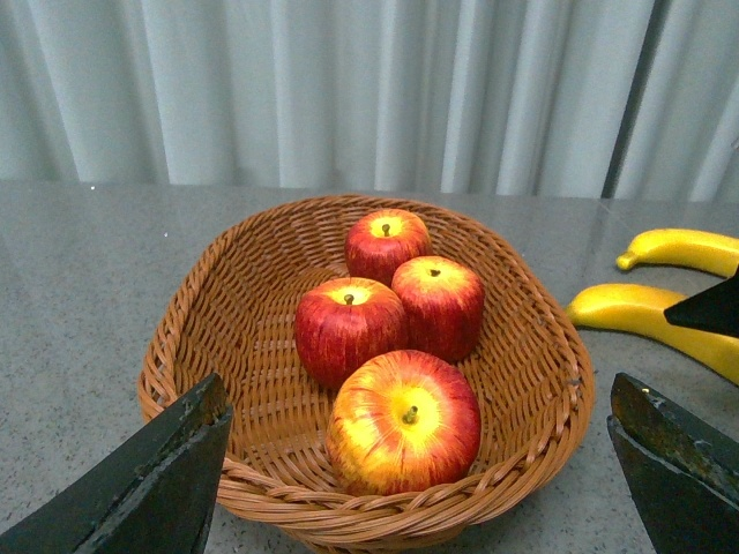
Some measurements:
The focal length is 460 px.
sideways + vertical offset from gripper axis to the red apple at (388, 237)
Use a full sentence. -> Aligning the claw with the red apple at (388, 237) in the end effector's frame takes 1 centimeter right and 8 centimeters down.
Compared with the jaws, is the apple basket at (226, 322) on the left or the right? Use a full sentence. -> Compared with the jaws, the apple basket is off to the left.
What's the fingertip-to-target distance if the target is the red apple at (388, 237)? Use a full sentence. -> The red apple at (388, 237) is located 26 centimeters from the end effector's fingertips.
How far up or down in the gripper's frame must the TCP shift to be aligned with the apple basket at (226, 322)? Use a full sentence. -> For the arm to point straight at the apple basket at (226, 322), its up/down shift in the gripper's own frame is 12 centimeters down.
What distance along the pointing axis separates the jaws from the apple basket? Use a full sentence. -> Measured along the approach axis, the fingertips are short of the apple basket by 19 centimeters.
